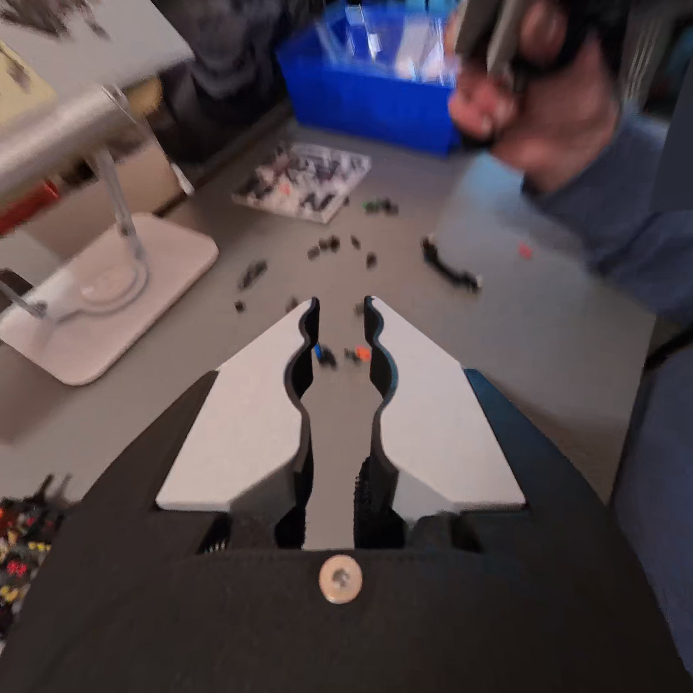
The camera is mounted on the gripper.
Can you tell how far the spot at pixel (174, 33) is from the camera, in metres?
0.347 metres
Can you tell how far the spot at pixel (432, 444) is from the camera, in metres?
0.074 metres
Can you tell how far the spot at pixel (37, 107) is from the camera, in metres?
0.265 metres
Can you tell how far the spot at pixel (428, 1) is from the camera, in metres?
2.640 metres
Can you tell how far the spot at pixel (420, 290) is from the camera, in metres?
0.382 metres
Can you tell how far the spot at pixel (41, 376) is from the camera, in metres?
0.358 metres
